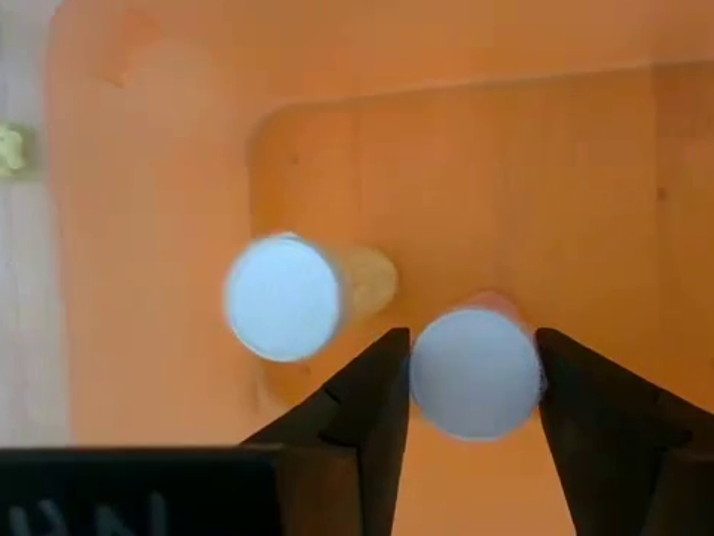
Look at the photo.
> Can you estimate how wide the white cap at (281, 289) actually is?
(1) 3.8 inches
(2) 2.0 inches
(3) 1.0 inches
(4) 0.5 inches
(3)
